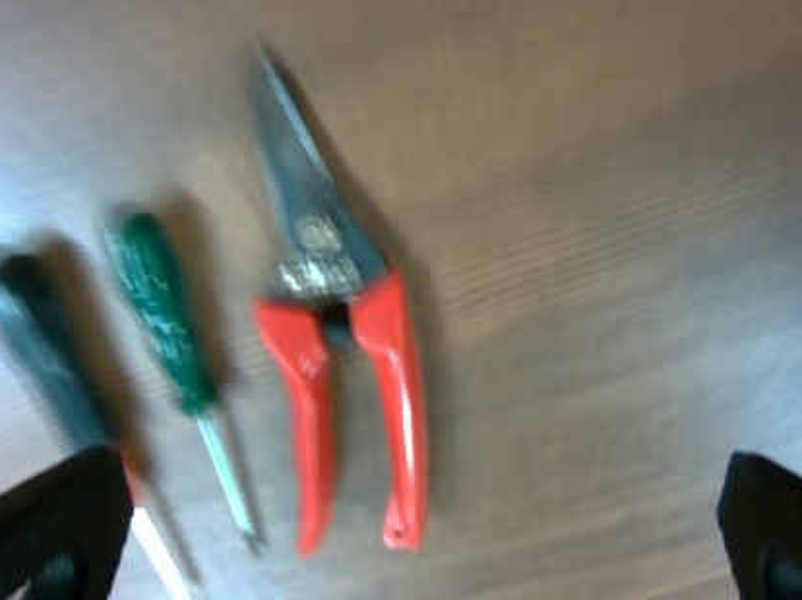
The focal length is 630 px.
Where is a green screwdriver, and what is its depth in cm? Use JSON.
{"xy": [144, 258], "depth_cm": 19.8}
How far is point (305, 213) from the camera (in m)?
0.201
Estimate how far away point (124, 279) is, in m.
0.200
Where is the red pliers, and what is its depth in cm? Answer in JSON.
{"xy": [338, 302], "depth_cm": 20.6}
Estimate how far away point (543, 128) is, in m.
0.206
